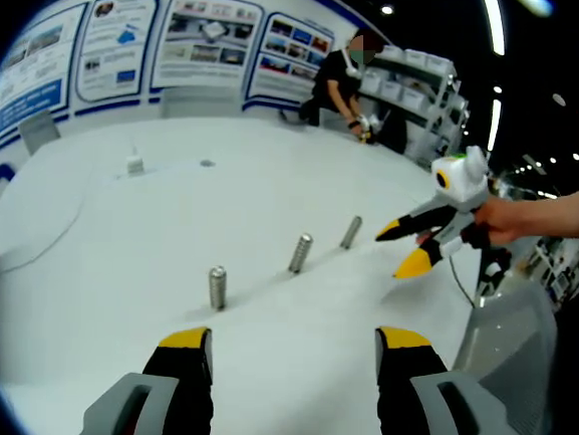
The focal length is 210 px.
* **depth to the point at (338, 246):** 33.4 cm
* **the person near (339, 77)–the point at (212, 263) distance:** 148.6 cm
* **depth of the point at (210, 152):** 52.7 cm
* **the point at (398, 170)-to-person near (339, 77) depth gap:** 22.9 cm
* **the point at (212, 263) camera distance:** 24.3 cm
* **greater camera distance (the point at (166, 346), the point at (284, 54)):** the point at (284, 54)
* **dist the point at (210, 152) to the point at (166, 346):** 53.7 cm
